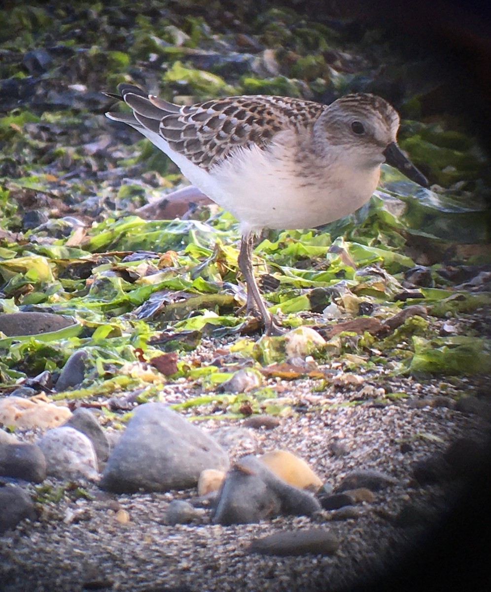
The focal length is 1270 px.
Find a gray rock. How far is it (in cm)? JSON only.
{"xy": [160, 453], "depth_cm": 43.8}
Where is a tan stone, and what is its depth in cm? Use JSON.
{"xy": [292, 469], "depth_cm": 44.9}
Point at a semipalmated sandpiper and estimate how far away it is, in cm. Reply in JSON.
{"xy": [274, 159], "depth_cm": 54.8}
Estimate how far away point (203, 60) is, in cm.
49.5
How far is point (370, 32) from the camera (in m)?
0.482
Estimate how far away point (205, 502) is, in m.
0.441
